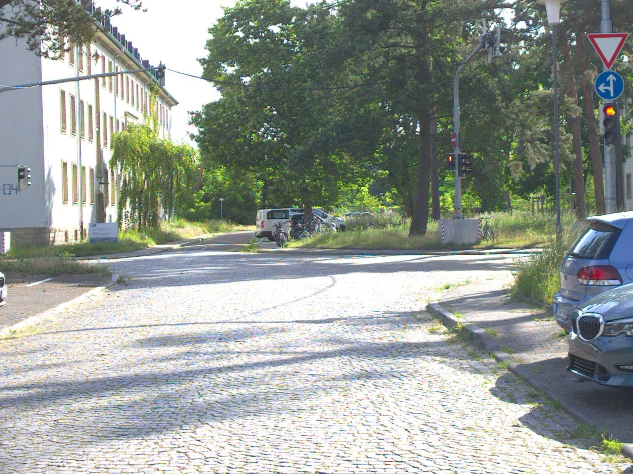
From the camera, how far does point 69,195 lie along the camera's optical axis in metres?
63.3

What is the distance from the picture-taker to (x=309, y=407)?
10337mm

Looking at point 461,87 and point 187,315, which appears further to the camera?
point 461,87

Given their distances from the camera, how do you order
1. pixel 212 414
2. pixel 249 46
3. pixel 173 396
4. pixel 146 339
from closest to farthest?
pixel 212 414, pixel 173 396, pixel 146 339, pixel 249 46

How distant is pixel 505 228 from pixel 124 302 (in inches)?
1359

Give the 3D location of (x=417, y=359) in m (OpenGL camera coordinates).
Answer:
(1.03, -1.24, -13.77)

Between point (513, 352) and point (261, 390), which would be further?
point (513, 352)

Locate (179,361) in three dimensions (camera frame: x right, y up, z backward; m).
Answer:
(-1.40, -1.27, -13.83)

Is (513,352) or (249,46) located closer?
(513,352)

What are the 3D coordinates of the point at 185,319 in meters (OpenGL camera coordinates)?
(-1.85, -1.16, -19.18)

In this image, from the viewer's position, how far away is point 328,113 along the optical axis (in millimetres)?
66398

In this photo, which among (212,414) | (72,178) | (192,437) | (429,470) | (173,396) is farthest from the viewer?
(72,178)

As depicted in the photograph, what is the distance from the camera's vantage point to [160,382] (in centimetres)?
1209

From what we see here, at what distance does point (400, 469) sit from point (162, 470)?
1.38 meters

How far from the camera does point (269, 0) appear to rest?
233 ft

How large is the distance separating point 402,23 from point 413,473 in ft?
154

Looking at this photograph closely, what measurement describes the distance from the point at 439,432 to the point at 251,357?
495cm

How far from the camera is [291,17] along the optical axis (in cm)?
6994

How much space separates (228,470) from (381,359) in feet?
19.7

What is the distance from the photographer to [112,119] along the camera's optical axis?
78395mm

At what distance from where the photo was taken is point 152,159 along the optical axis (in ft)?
261

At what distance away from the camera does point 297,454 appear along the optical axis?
841cm

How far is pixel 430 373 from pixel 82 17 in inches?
745
